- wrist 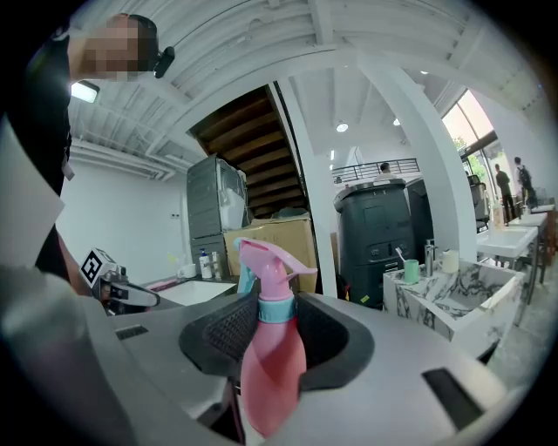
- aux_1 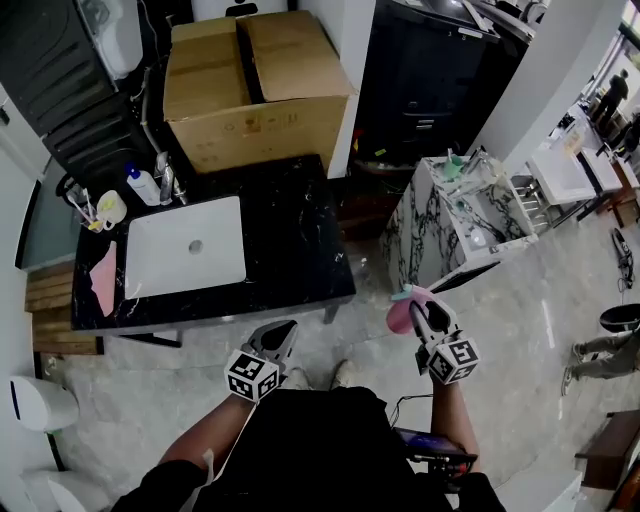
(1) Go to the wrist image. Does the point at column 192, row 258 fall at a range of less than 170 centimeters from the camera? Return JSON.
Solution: {"result": true}
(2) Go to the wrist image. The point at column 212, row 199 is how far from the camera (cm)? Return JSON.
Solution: {"result_cm": 119}
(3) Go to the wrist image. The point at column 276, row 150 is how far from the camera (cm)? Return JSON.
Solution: {"result_cm": 193}
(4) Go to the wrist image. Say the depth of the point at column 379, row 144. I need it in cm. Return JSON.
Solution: {"result_cm": 327}
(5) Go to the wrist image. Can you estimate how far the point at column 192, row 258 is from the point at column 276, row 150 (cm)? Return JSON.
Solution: {"result_cm": 193}
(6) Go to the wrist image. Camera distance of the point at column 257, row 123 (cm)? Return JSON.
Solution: {"result_cm": 152}
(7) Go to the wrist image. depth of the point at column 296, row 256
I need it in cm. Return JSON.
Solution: {"result_cm": 68}
